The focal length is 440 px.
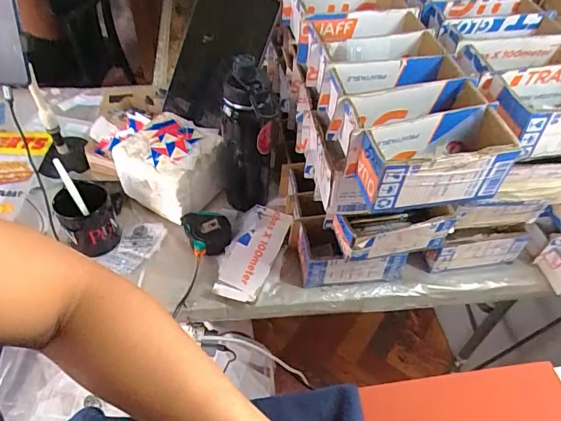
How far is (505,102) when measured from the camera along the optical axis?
55.1 cm

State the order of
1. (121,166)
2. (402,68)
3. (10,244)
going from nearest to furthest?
(10,244), (402,68), (121,166)

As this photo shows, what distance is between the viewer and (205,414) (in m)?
0.324

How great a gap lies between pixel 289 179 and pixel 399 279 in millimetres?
248

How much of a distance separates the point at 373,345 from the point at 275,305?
104.0cm

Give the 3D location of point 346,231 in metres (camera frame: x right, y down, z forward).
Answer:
(0.089, 0.028, 0.596)

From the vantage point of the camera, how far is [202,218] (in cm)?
73.5

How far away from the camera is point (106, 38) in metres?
1.783

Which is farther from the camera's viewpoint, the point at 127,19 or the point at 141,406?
the point at 127,19

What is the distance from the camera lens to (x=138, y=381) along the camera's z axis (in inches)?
13.05

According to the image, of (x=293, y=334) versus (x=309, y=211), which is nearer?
(x=309, y=211)

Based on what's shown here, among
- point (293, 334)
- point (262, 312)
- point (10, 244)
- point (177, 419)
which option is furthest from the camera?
point (293, 334)

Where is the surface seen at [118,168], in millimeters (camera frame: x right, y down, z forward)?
(-285, -75, 778)

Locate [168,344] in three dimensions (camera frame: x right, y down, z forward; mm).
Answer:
(-86, 103, 339)

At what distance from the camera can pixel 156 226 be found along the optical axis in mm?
766

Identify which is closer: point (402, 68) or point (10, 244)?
point (10, 244)

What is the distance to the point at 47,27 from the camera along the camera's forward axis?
152.8 centimetres

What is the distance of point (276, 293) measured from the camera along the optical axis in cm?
69.2

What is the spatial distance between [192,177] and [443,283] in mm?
449

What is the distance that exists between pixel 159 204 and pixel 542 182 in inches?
23.24

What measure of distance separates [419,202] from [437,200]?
0.020m

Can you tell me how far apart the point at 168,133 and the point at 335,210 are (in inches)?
13.59

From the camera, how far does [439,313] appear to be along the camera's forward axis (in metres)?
1.523
